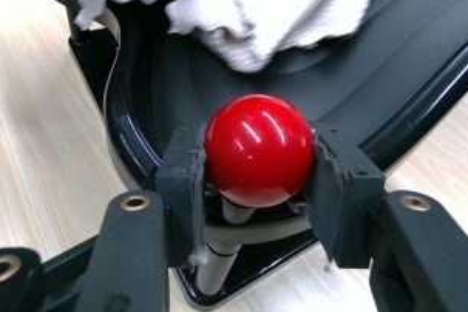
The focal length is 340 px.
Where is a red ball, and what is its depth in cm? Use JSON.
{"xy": [258, 133], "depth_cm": 8.5}
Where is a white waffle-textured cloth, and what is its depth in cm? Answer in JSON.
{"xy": [255, 16], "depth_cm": 14.3}
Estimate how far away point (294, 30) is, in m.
0.143
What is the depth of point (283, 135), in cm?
8.6
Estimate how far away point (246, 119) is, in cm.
8.7
